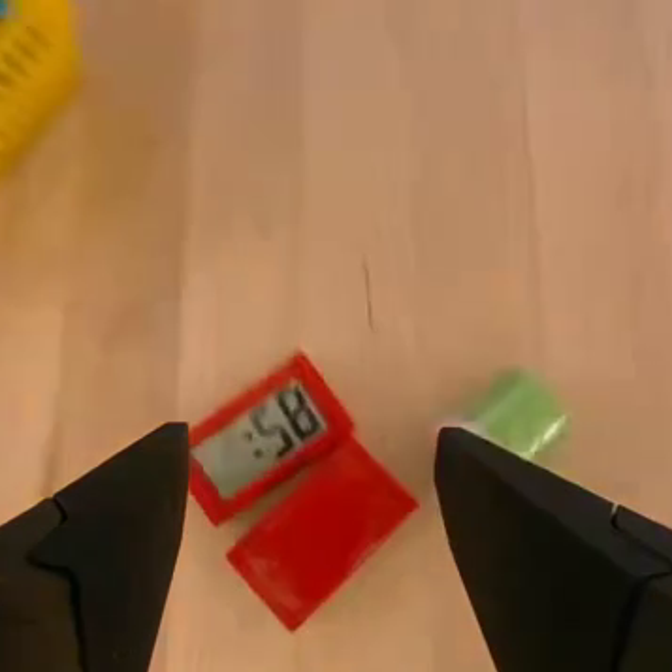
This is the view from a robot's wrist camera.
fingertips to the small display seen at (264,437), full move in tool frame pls left by 0.7 cm, down by 5.0 cm, forward by 9.7 cm
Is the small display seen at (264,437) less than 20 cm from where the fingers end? yes
